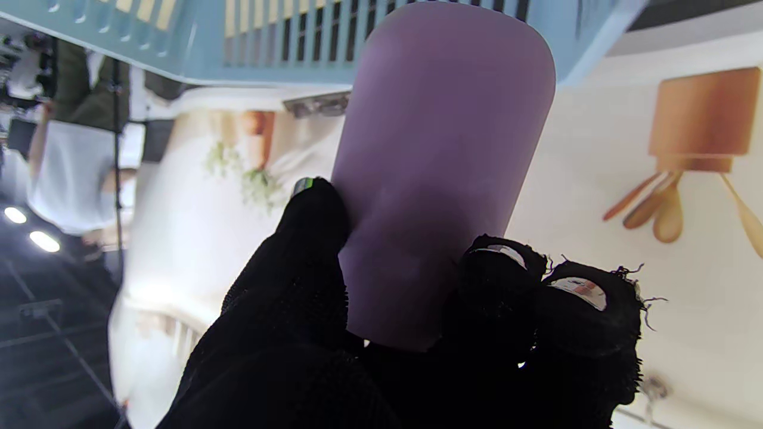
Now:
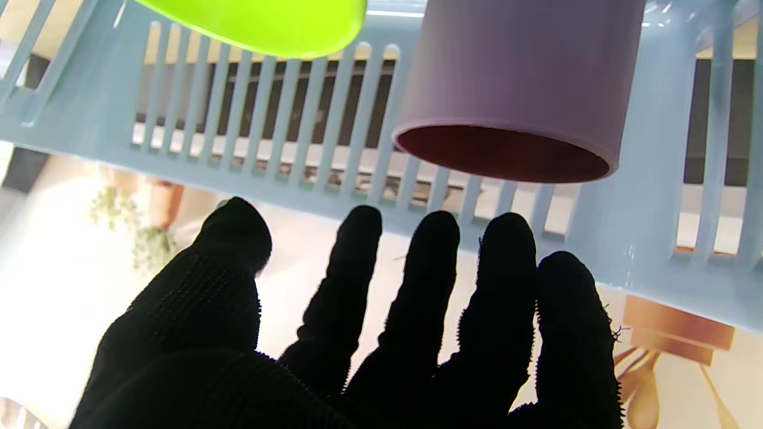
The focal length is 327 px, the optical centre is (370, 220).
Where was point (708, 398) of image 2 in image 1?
[727, 199]
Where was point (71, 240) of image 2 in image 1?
[196, 189]
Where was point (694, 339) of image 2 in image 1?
[713, 153]
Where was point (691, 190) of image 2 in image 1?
[711, 21]
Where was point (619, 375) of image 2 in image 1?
[645, 199]
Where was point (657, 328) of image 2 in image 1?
[679, 151]
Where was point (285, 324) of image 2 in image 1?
hidden
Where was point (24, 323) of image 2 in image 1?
[171, 257]
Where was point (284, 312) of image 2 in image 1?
hidden
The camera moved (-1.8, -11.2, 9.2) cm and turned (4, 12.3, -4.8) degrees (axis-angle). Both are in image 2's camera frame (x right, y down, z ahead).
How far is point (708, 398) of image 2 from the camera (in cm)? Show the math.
Same point in image 1: (727, 199)
Lens distortion: too large to triangulate
Depth by eye ≈ 24.9 cm
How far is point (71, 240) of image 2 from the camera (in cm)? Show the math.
Same point in image 1: (196, 189)
Lens distortion: small
Without the rotation = (196, 189) rotated by (-4, -12.3, 4.8) degrees = (97, 189)
Shift in y = 189 - 240 = -51 px
Pixels from centre = 189 - 220 = -31 px
Depth = (focal length × move down - pixels from centre × move ahead) / shift = (327 × (-11.2) - (-31) × 9.2) / (-51) = (-3662.4 - (-285.2)) / (-51) = -3377.2 / (-51) = 66.2 cm
